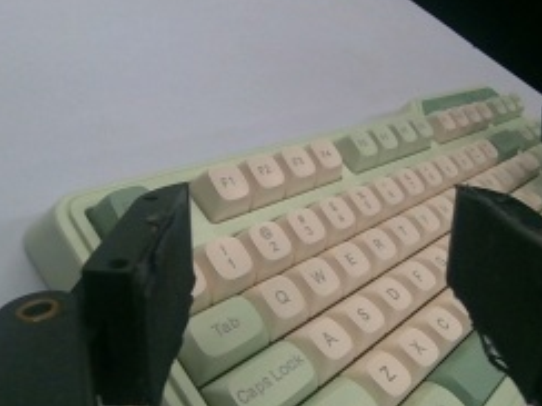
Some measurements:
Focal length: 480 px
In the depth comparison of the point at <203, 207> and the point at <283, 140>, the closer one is the point at <203, 207>.
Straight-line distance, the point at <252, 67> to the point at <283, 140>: 7.9 centimeters.
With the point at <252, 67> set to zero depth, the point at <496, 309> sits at -24.3 centimeters.
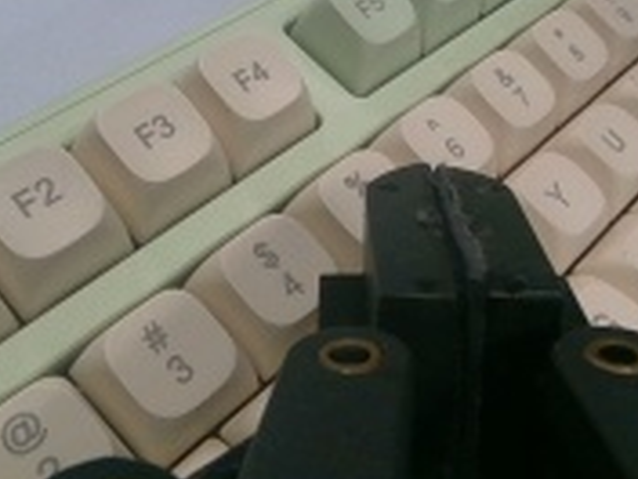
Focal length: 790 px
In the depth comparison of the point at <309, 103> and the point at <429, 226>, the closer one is the point at <429, 226>.
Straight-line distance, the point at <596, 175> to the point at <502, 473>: 7.2 centimeters.
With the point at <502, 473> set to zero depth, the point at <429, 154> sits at 4.5 centimeters.
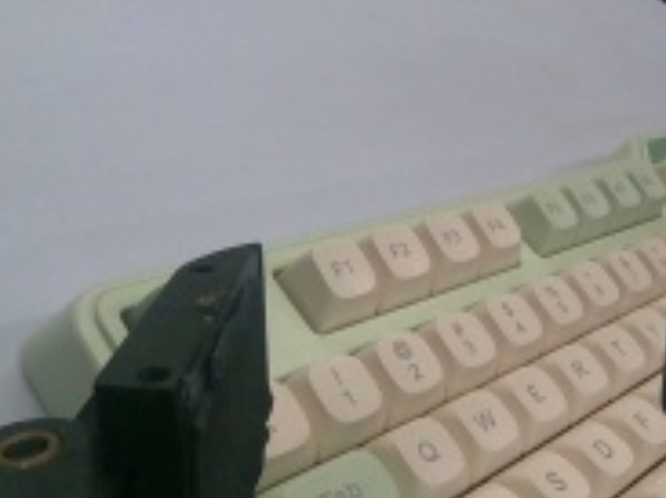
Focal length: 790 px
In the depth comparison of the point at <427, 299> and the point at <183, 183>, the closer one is the point at <427, 299>.
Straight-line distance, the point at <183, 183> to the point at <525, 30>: 28.1 centimeters.
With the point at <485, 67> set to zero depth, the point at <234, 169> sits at -13.4 centimeters.
